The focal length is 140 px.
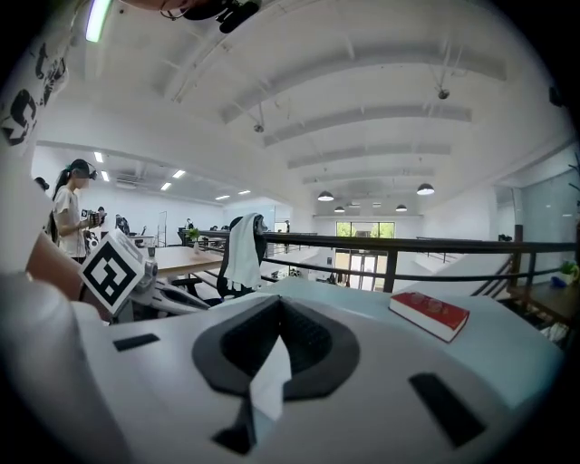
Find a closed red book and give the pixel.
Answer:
(430, 312)

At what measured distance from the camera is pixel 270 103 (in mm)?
2331

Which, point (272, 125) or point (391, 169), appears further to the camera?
point (391, 169)

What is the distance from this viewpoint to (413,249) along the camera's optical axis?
0.623 m

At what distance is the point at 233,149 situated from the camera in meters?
3.066

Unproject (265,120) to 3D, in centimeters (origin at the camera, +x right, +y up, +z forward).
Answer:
(-49.9, 276.1, 285.2)

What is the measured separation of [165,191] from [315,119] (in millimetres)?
6376

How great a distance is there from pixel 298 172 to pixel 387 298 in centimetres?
565.4

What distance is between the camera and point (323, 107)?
2409 mm

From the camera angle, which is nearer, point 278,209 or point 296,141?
point 296,141

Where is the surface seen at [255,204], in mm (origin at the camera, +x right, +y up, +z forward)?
(-1336, 1139, 5768)

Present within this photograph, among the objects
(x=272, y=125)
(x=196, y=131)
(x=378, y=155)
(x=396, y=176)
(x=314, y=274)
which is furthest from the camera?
(x=314, y=274)

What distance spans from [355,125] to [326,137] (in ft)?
2.923

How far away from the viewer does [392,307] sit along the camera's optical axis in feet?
1.321

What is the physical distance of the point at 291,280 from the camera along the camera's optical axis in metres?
0.798

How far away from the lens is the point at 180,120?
188.2cm

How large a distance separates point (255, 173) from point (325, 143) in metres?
2.367

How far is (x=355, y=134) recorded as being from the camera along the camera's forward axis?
3122mm
